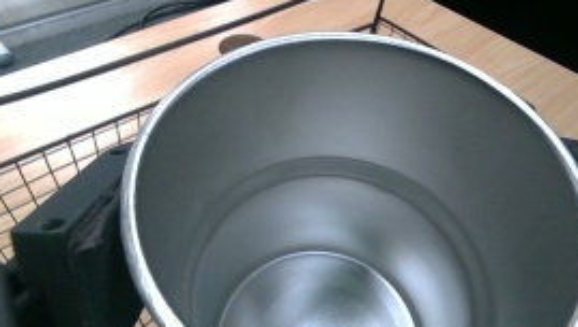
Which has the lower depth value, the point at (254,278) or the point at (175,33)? point at (254,278)
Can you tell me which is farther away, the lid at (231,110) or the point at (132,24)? no lid in view
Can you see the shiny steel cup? yes
